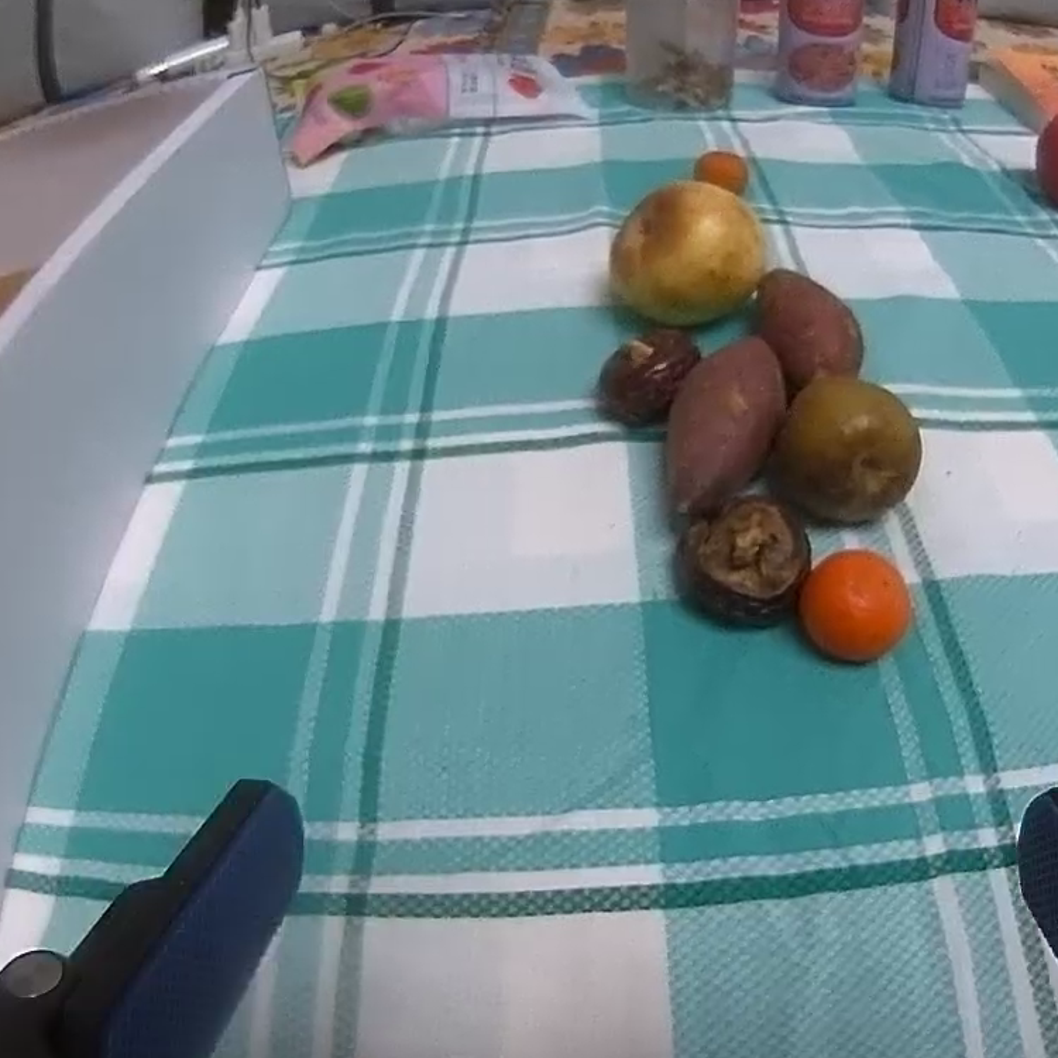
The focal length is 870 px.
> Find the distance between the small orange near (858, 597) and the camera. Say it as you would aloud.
Twenty-four centimetres
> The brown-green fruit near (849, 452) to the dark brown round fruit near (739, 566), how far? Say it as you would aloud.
Five centimetres
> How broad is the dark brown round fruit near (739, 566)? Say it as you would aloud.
Four centimetres
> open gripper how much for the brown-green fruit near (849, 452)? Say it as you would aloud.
Five centimetres
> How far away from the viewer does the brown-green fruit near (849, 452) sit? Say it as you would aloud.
Twenty-seven centimetres
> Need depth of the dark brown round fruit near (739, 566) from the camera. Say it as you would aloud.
Twenty-five centimetres
